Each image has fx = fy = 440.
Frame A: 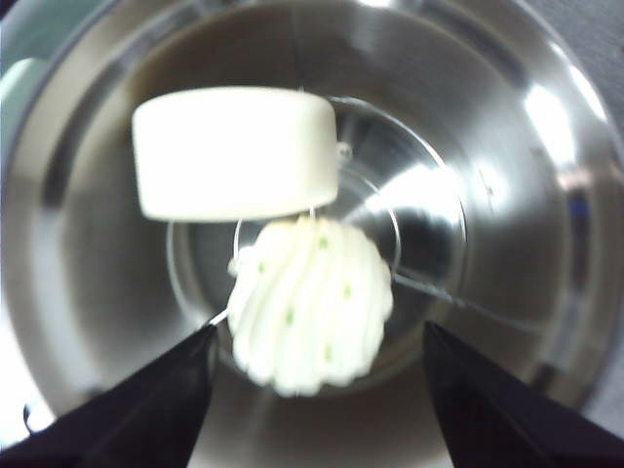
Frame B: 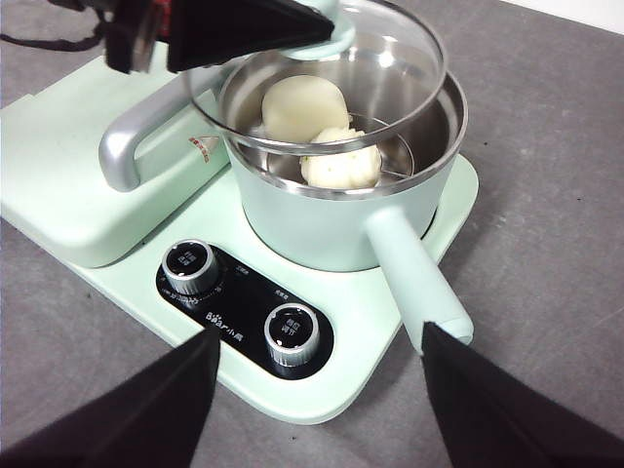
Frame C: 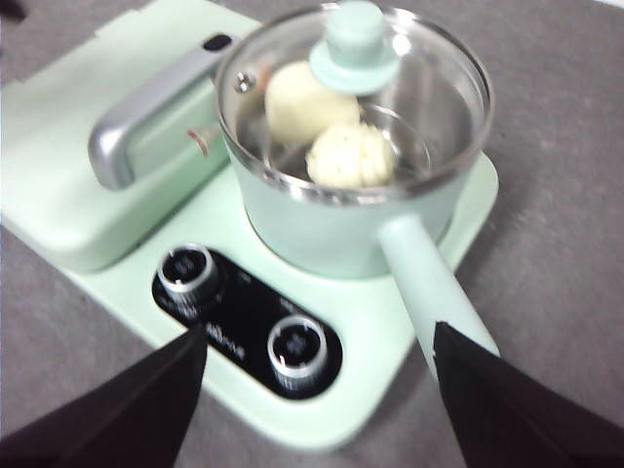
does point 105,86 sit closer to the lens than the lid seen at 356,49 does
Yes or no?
No
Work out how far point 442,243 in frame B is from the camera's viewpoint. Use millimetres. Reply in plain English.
Depth: 320 mm.
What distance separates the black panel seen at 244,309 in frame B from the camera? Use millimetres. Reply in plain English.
About 288 mm.
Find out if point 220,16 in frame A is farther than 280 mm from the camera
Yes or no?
No
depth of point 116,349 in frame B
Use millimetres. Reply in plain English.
Maybe 329 mm.
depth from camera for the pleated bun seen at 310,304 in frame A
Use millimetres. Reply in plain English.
About 127 mm from the camera.
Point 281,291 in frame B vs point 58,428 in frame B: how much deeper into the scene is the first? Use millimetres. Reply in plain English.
I'd say 222 mm.
